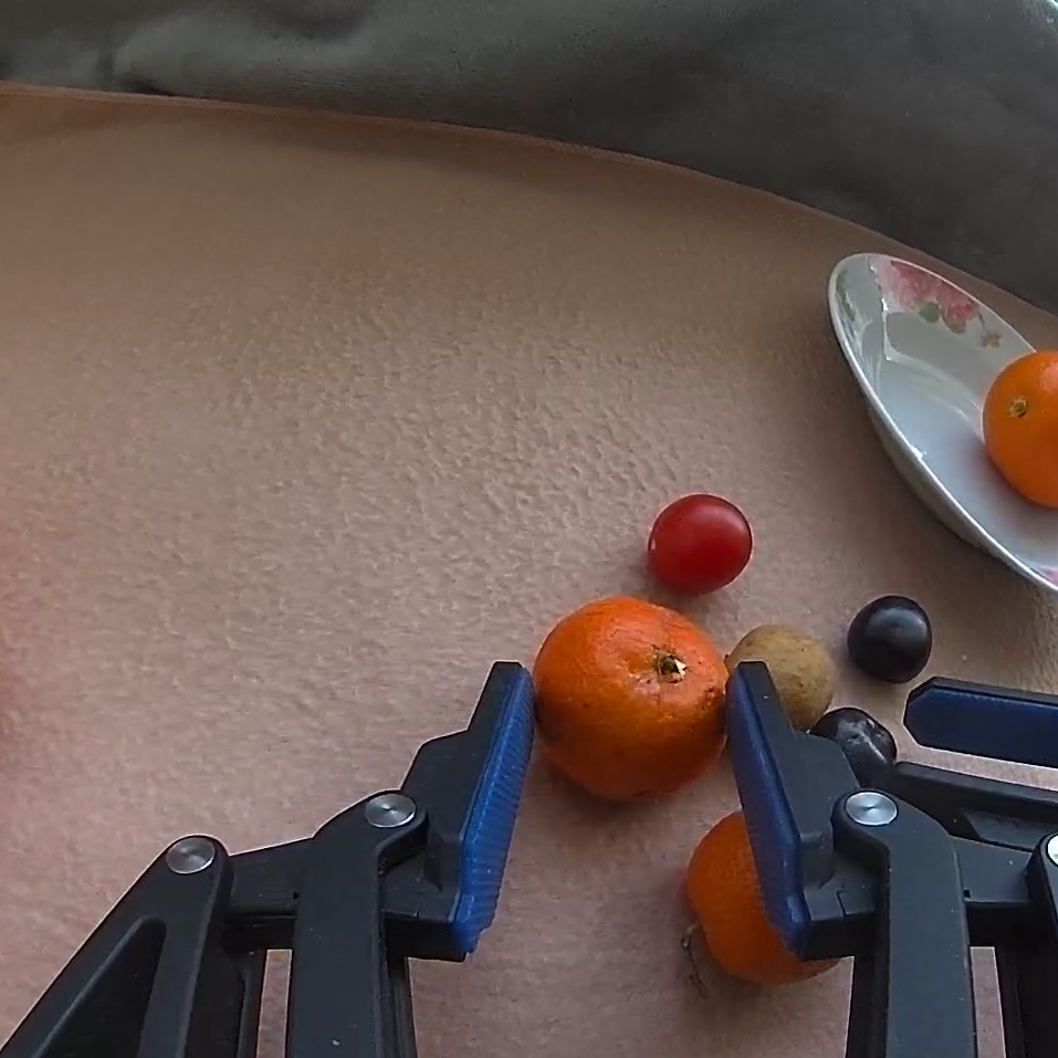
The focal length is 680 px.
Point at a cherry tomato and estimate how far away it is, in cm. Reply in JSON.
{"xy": [701, 542], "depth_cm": 15.8}
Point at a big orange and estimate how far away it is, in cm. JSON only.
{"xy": [628, 681], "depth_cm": 11.6}
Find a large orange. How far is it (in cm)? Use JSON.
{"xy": [1051, 412], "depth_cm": 21.8}
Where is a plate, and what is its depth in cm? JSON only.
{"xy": [922, 347], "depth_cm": 28.1}
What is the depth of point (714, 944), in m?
0.103
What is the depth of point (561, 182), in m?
0.256
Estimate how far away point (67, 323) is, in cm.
13.8
